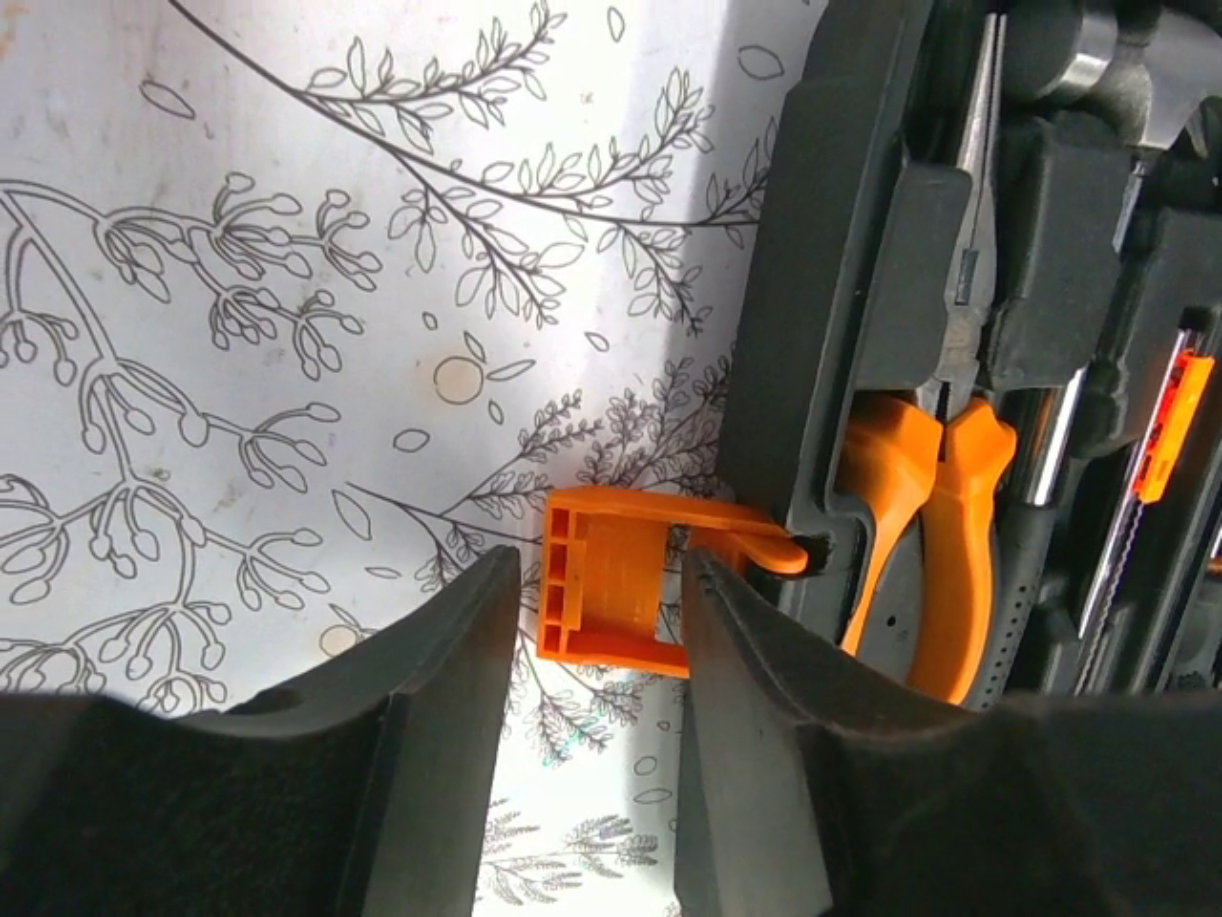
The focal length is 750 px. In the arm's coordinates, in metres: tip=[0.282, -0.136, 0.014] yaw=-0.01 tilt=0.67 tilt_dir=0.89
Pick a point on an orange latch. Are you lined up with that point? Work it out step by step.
Orange latch: pixel (604, 533)
Going straight down, the gripper lands at: (593, 558)
Error right in the image ≈ 0.002 m
Error up in the image ≈ 0.005 m
Image right, in the arm's axes = (cos(yaw), sin(yaw)) = (cos(-0.01), sin(-0.01)) = (1.000, -0.010)
Image up, in the arm's axes = (-sin(yaw), cos(yaw)) = (0.010, 1.000)
Move = error right × image right + error up × image up = 0.002 × (1.000, -0.010) + 0.005 × (0.010, 1.000) = (0.002, 0.005) m
New position = tip + move = (0.282, -0.136) + (0.002, 0.005) = (0.284, -0.131) m
Length of the move = √(0.002² + 0.005²) = 0.005 m
Lined up (within 0.02 m)? 0.005 < 0.02, so yes
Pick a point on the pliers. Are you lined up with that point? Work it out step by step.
Pliers: pixel (927, 453)
Going straight down, the gripper lands at: (593, 558)
Error right in the image ≈ 0.060 m
Error up in the image ≈ 0.022 m
Image right, in the arm's axes = (cos(yaw), sin(yaw)) = (cos(-0.01), sin(-0.01)) = (1.000, -0.010)
Image up, in the arm's axes = (-sin(yaw), cos(yaw)) = (0.010, 1.000)
Move = error right × image right + error up × image up = 0.060 × (1.000, -0.010) + 0.022 × (0.010, 1.000) = (0.060, 0.021) m
New position = tip + move = (0.282, -0.136) + (0.060, 0.021) = (0.342, -0.115) m
Length of the move = √(0.060² + 0.021²) = 0.064 m
Lined up (within 0.02 m)? 0.064 ≥ 0.02, so no
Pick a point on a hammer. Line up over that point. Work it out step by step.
Hammer: pixel (1142, 67)
Going straight down, the gripper lands at: (593, 558)
Error right in the image ≈ 0.102 m
Error up in the image ≈ 0.093 m
Image right, in the arm's axes = (cos(yaw), sin(yaw)) = (cos(-0.01), sin(-0.01)) = (1.000, -0.010)
Image up, in the arm's axes = (-sin(yaw), cos(yaw)) = (0.010, 1.000)
Move = error right × image right + error up × image up = 0.102 × (1.000, -0.010) + 0.093 × (0.010, 1.000) = (0.103, 0.092) m
New position = tip + move = (0.282, -0.136) + (0.103, 0.092) = (0.385, -0.044) m
Length of the move = √(0.103² + 0.092²) = 0.138 m
Already lined up (within 0.02 m)? 0.138 ≥ 0.02, so no
